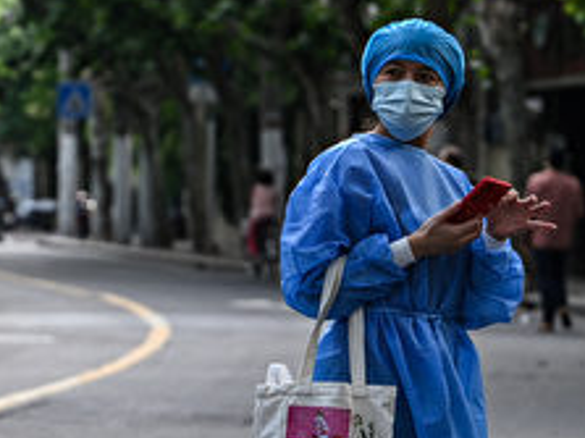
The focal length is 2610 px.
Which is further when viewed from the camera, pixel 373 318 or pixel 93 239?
pixel 93 239

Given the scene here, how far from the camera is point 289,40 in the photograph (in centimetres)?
4240

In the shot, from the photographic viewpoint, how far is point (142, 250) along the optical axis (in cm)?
5348

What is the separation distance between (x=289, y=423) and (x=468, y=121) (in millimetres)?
28527

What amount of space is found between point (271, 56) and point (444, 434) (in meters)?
36.9

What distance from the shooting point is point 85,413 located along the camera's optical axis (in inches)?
611

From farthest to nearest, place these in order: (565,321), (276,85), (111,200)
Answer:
(111,200) → (276,85) → (565,321)

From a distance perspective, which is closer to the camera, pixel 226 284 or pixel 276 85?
pixel 226 284

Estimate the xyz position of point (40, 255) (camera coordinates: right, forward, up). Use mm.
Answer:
(-4971, 51441, -727)

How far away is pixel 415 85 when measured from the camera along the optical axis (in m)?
5.79

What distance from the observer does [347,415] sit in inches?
217

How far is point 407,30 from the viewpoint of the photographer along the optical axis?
587 cm

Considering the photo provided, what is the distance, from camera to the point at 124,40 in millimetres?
44955

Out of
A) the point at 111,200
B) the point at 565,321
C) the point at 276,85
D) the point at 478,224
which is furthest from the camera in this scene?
the point at 111,200

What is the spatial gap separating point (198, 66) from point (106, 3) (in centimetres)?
495

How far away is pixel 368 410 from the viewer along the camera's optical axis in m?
5.50

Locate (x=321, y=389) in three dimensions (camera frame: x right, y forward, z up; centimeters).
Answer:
(6, 552, -36)

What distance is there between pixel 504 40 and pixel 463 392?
2567 cm

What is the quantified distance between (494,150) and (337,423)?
35.2m

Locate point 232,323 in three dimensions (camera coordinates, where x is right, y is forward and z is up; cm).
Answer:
(-59, 2560, -103)

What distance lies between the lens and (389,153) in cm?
583

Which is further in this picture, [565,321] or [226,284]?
[226,284]

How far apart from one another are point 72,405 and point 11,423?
50.3 inches
